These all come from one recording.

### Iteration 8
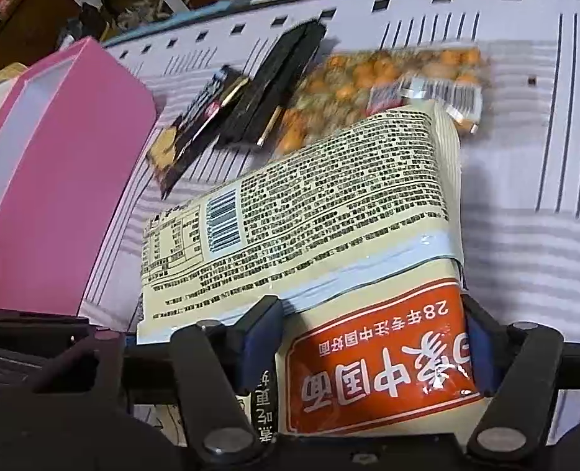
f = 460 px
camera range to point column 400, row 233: 13cm
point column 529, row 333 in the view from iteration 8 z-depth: 9cm
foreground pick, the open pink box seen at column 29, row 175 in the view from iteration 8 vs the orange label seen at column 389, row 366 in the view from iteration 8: The orange label

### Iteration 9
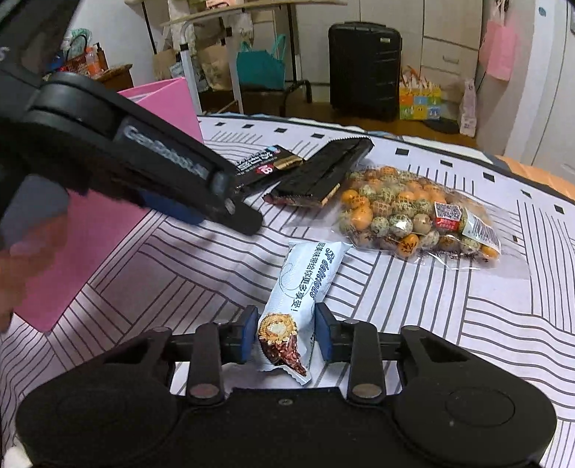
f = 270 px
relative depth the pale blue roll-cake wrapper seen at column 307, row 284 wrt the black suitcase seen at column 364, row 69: -102cm
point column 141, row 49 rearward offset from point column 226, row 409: 128cm
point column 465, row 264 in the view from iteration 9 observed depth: 18cm
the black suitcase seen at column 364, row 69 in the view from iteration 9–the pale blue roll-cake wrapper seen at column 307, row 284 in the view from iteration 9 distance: 138cm
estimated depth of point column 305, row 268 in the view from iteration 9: 14cm
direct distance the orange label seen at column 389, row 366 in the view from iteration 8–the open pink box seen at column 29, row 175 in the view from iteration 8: 34cm
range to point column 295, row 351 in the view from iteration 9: 12cm
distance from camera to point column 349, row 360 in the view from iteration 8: 12cm
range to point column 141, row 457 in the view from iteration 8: 6cm
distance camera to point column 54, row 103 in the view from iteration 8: 35cm
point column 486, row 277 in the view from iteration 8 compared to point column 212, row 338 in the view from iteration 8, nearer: Point column 212, row 338 in the view from iteration 8
